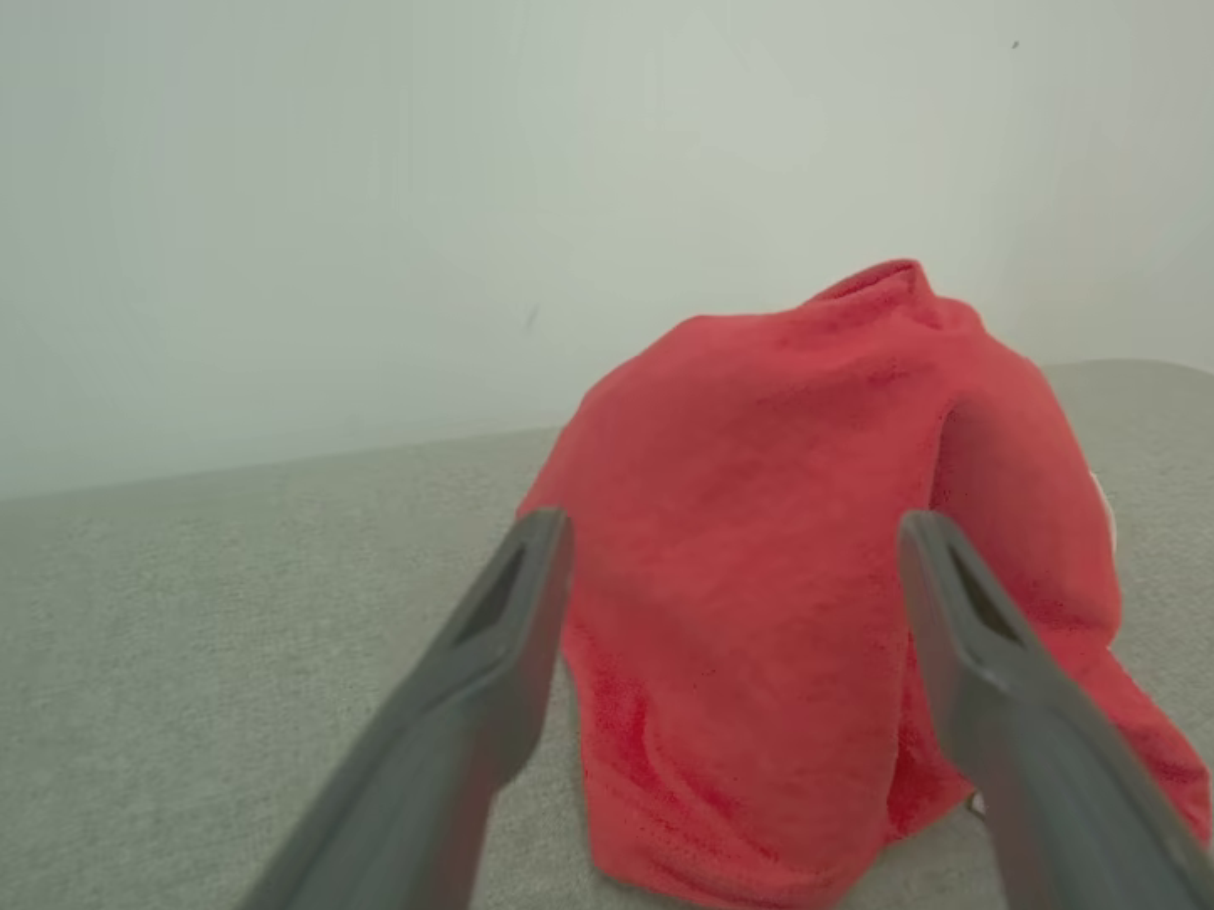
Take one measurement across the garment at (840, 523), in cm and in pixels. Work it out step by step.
Real span ≈ 13.9 cm
Endpoints: (797, 307), (904, 837)
Span in the image = √((904 - 797)² + (837 - 307)²) = 541 px
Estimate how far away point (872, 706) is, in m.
0.19
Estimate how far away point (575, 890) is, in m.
0.19
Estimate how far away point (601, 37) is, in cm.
50.1
